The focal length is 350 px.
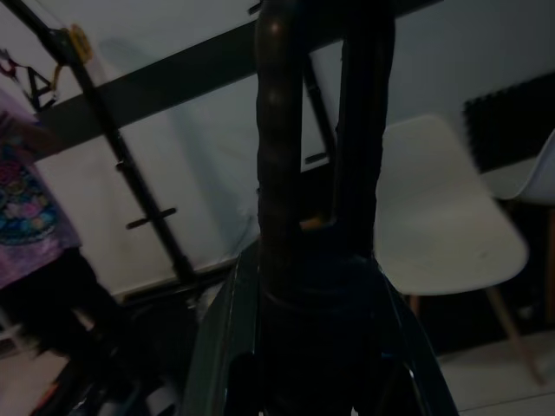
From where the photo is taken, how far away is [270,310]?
71 millimetres

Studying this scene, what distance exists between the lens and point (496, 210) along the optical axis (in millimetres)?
1060

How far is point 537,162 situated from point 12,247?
167.3 centimetres

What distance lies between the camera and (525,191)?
1.027 metres

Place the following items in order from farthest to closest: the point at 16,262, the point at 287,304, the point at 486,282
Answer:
the point at 16,262 > the point at 486,282 > the point at 287,304

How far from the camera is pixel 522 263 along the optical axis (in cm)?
88.7

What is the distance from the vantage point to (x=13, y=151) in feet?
3.936

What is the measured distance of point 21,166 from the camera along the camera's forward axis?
1.220 m

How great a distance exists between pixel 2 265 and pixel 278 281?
1439 mm

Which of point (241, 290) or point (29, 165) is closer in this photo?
point (241, 290)

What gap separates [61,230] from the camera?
130.0 centimetres

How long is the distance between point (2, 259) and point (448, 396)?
4.786ft

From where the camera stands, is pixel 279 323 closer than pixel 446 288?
Yes

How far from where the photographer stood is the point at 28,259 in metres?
1.205

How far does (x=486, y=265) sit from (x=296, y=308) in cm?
103.2

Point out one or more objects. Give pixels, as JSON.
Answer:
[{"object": "white wall", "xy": [217, 147]}]

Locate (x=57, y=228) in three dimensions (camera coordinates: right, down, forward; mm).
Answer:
(-818, 78, 1288)

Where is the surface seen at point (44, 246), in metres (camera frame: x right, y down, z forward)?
(-0.836, 0.140, 1.242)
